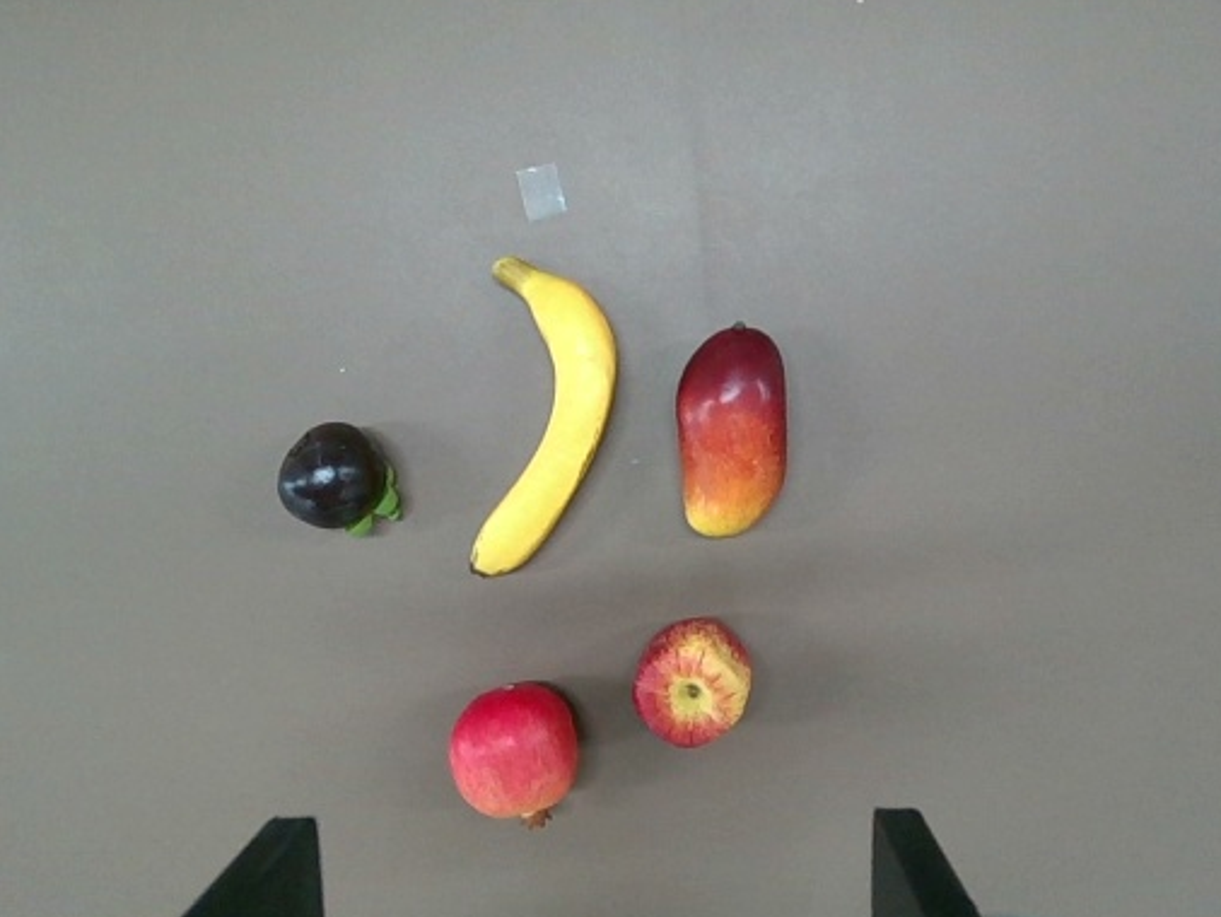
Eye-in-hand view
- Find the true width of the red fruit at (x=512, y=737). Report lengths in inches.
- Approx. 2.9 inches
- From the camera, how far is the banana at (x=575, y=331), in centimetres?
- Approx. 53.5 centimetres
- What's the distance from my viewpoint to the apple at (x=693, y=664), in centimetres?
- Approx. 53.7 centimetres
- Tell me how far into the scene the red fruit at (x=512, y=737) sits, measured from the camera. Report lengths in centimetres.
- Approx. 54.0 centimetres
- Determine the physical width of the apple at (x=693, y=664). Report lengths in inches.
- Approx. 2.6 inches
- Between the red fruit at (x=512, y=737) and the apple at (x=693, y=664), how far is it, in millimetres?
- Approx. 113 millimetres
